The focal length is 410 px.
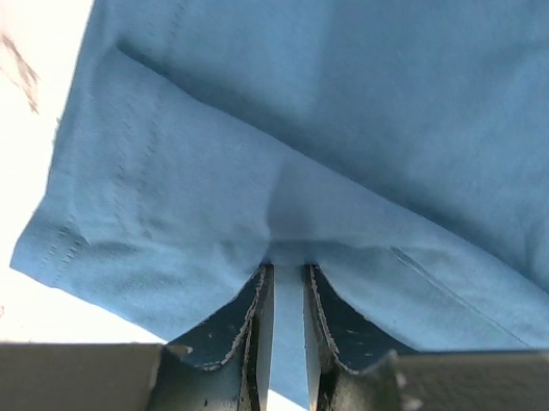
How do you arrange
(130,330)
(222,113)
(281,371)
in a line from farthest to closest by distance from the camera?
(130,330) → (281,371) → (222,113)

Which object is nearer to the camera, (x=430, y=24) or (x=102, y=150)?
(x=430, y=24)

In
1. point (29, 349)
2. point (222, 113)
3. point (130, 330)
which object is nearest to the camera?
point (29, 349)

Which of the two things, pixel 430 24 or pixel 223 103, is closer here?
pixel 430 24

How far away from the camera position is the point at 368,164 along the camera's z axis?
0.417 ft

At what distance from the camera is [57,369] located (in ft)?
0.109

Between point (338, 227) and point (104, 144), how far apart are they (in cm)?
8.0

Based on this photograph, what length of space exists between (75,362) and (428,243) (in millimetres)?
113

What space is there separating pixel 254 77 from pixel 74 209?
80 mm

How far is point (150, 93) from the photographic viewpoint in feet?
0.417

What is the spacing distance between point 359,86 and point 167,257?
8.9cm

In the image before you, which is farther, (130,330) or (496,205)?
(130,330)

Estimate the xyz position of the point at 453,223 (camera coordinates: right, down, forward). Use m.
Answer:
(0.058, 0.006, 0.129)

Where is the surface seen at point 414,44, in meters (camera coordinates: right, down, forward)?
(0.038, -0.044, 0.111)

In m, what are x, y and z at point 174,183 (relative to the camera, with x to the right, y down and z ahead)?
(-0.032, -0.007, 0.135)

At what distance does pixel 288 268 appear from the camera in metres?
0.146

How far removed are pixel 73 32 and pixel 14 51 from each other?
0.024m

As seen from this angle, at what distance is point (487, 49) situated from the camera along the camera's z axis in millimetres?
108

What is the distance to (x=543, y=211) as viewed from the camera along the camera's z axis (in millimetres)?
124

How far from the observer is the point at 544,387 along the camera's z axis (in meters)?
0.030

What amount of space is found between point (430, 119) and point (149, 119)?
0.085 m

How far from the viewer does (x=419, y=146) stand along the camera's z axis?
0.121 metres

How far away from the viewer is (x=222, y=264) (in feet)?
0.485
